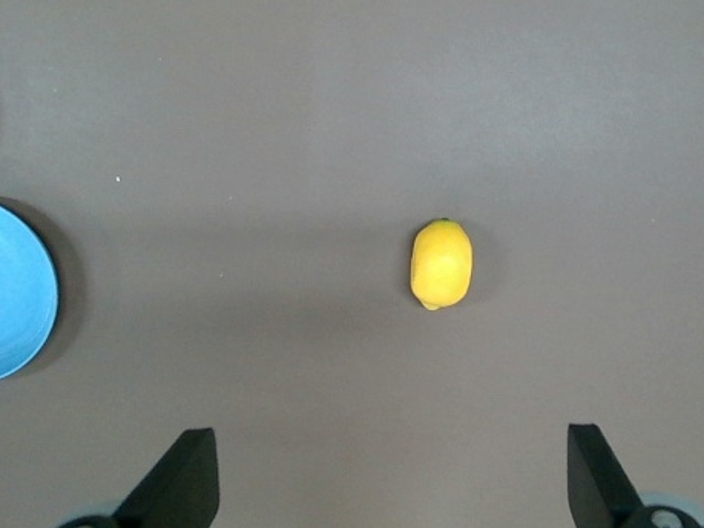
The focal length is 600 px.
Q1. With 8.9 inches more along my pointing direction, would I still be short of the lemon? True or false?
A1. True.

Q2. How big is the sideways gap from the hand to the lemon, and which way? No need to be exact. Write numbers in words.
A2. Right one inch.

